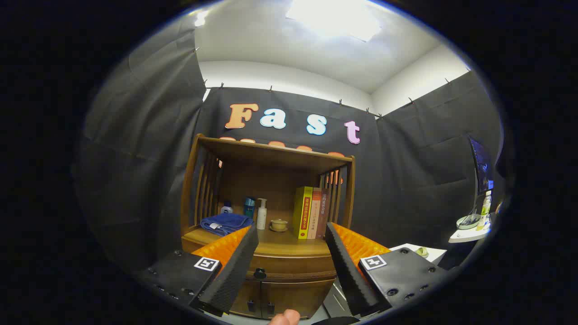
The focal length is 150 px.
Prompt: What distance separates the spot at (317,151) from the camera? In millimetres, please. No need to be exact. Don't use digits.
Response: one thousand three hundred thirty-seven millimetres

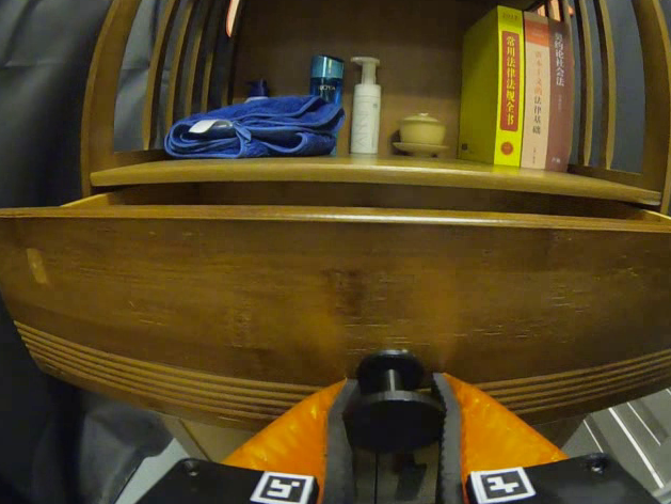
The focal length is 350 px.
Prompt: What distance separates the drawer at (367,295) from the camera? In millimetres, please. No need to be exact. Don't use digits.
Response: one hundred thirty-five millimetres

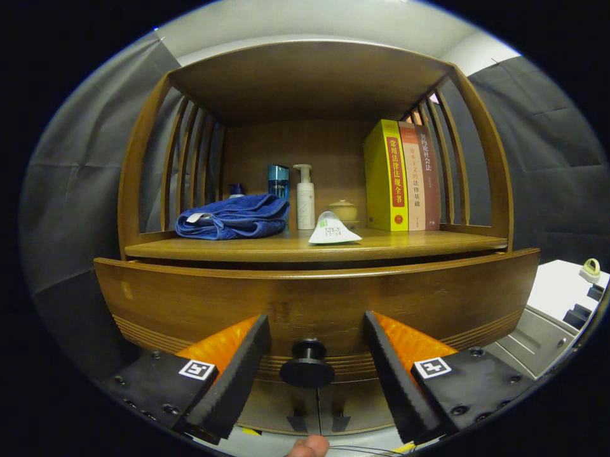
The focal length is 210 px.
Prompt: What distance separates the small lidded pot at (344,209) from the camera? In millimetres, please. No need to be exact. Don't use digits.
Response: four hundred sixty-seven millimetres

